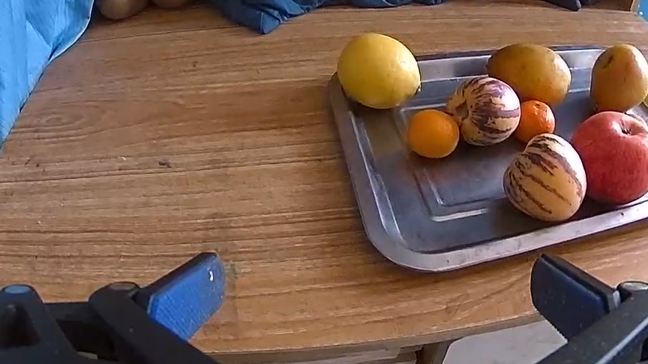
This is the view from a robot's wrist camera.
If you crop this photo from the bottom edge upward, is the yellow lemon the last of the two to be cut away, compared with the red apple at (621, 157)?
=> Yes.
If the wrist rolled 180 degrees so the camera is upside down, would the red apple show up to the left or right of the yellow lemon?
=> Left.
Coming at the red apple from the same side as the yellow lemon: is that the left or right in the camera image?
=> Left.
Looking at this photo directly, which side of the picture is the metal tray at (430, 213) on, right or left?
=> Right.
